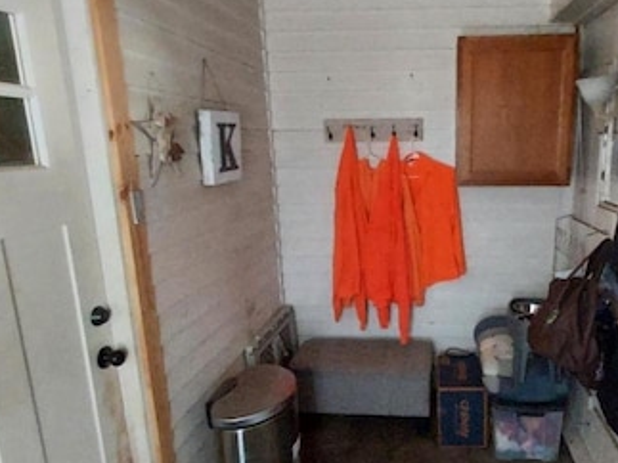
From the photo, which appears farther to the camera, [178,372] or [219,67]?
[219,67]

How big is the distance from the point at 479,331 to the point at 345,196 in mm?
1111

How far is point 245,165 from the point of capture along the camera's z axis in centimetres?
272

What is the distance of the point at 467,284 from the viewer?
296 centimetres

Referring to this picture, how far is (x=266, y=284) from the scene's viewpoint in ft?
9.74

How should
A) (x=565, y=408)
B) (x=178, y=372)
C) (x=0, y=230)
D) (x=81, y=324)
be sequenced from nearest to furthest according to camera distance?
(x=0, y=230)
(x=81, y=324)
(x=178, y=372)
(x=565, y=408)

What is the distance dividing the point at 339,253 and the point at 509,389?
4.04 ft

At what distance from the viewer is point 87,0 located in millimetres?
1625

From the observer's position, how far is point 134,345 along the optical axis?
1.77 m

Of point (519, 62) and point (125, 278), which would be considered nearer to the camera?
point (125, 278)

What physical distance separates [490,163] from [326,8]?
4.23 ft

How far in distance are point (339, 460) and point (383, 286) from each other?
0.98m

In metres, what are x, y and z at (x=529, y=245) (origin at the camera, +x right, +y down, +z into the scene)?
(1.35, 0.08, 2.83)

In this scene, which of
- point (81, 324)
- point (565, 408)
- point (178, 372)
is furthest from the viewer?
point (565, 408)

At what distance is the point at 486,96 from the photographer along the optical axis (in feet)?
8.01

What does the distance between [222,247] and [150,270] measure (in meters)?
0.61

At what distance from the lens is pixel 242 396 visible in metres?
1.99

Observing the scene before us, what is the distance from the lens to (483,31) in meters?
2.42

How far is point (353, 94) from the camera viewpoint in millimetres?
2939

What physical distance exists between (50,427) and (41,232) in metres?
0.54

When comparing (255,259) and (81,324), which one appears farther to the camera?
(255,259)

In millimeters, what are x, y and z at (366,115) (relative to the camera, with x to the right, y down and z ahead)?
(359, -667, 2928)

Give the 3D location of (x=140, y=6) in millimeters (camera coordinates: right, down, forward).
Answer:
(-537, -749, 1883)
